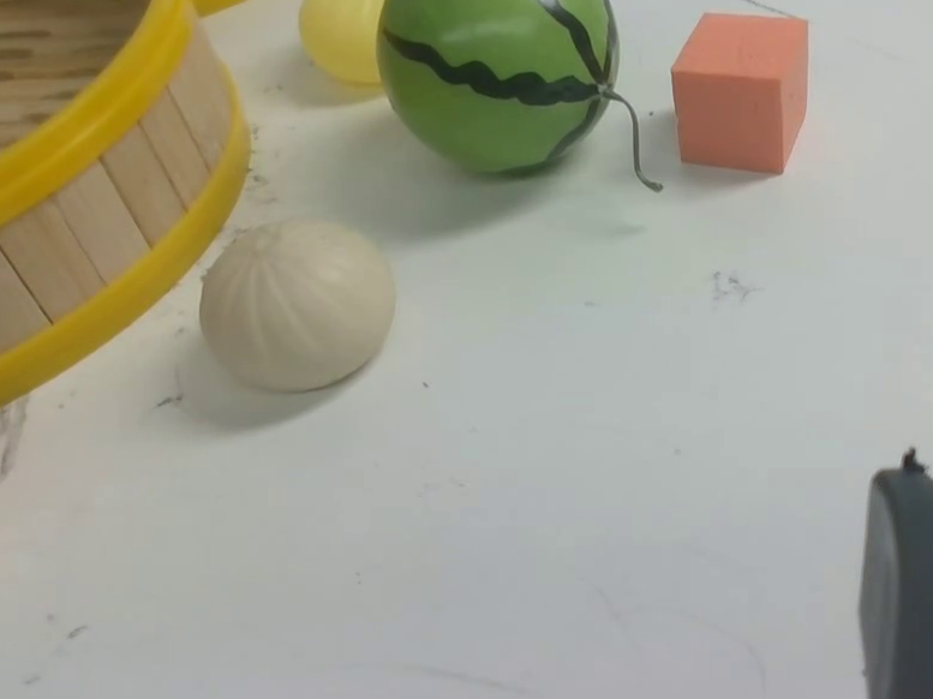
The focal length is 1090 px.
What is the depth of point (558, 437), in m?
0.288
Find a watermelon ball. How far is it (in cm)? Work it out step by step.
Location: (497, 28)
Endpoints: (391, 104), (617, 43)
Size in the image = sqrt((617 - 391)**2 + (104 - 43)**2) = 234 px
Physical size ~ 7.2 cm
Depth = focal length * physical size / size in the image = 1090 * 7.2 / 234 = 33.5 cm
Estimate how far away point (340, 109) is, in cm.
41.1
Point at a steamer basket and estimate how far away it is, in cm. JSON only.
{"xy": [65, 22], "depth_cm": 42.9}
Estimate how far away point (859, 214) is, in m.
0.330
